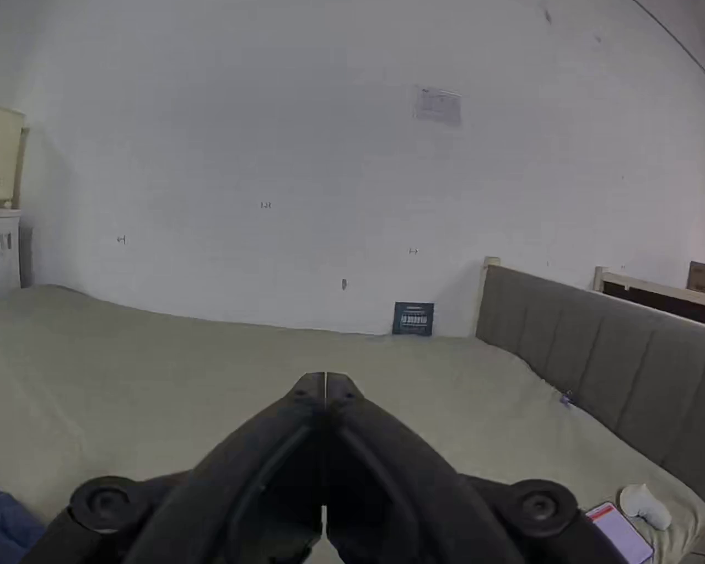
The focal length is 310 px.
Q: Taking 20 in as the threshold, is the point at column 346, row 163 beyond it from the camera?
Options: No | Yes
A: Yes
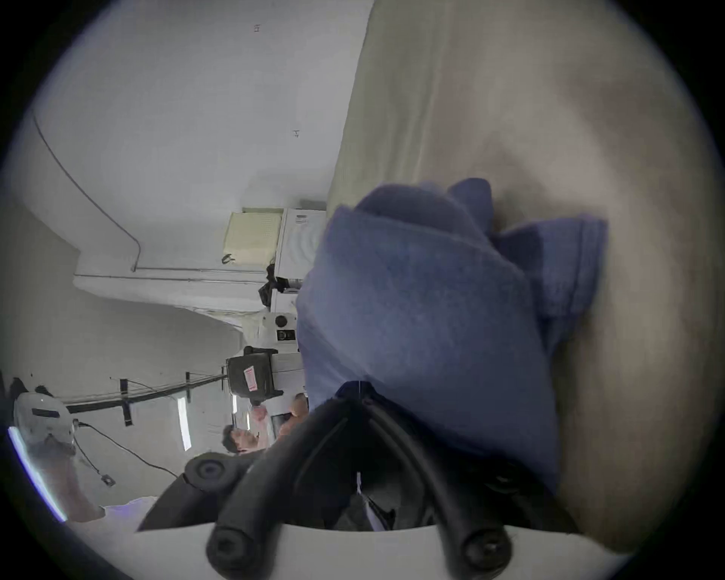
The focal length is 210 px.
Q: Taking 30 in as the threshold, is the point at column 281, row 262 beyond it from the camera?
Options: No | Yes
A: Yes
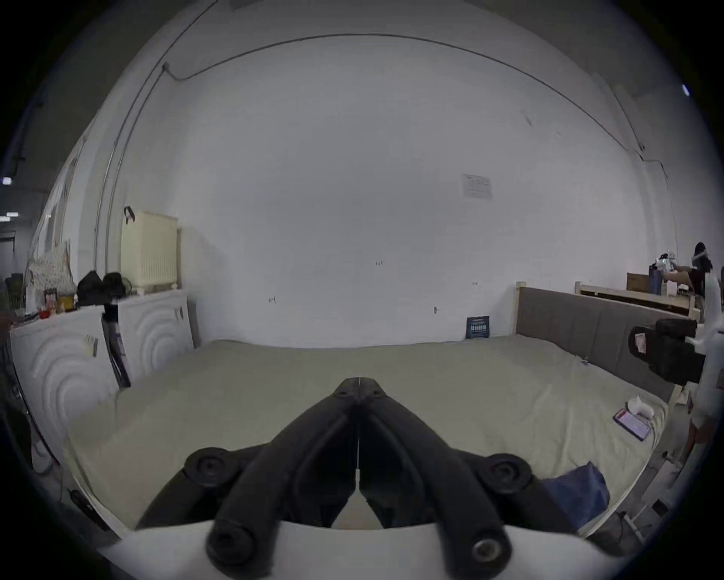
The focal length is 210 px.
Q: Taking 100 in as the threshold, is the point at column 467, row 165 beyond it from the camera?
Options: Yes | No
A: No
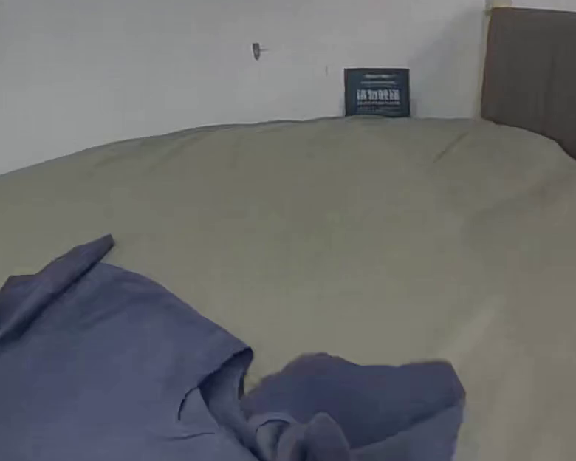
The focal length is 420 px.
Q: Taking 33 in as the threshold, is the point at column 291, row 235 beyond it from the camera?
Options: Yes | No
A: No
